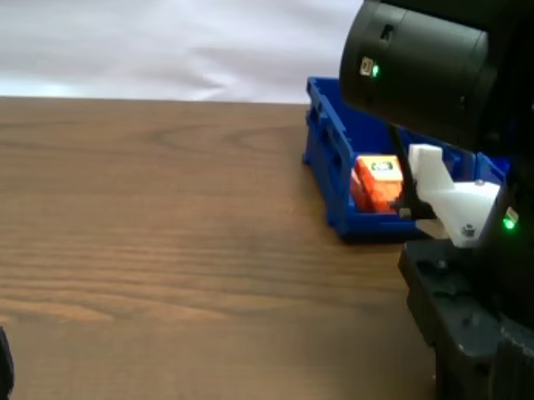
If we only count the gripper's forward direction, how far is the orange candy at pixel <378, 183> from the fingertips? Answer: 11.2 in
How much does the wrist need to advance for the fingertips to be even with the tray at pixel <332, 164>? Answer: 11.9 in
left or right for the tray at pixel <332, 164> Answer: right
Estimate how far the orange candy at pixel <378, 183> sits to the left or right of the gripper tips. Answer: right 3.5 in
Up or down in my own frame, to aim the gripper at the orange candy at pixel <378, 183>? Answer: down
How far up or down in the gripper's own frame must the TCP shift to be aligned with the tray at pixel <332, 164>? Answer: down 3.9 in
